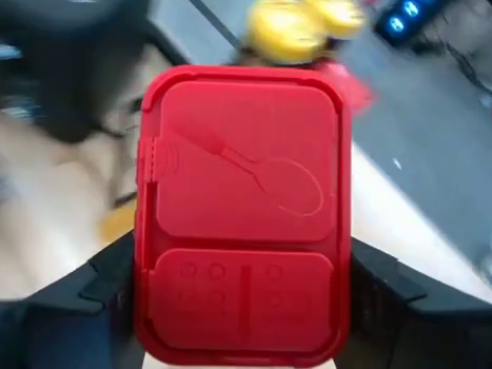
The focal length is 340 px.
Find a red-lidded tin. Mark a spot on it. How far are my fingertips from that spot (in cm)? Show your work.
Where the fingertips would meet: pixel (234, 238), depth ≈ 10.9 cm
Red-lidded tin: pixel (241, 212), depth ≈ 7.6 cm
Forward = object depth - fingertip depth = 7.6 - 10.9 = -3.3 cm
Right of the fingertips ≈ -0.1 cm
Down from the fingertips ≈ -1.1 cm
Total distance = sqrt(forward^2 + right^2 + down^2) = sqrt((-3.3)^2 + (-0.1)^2 + (-1.1)^2) = 3.5 cm
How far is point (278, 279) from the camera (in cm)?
7.5
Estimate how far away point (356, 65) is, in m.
2.07
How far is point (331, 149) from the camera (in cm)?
7.7
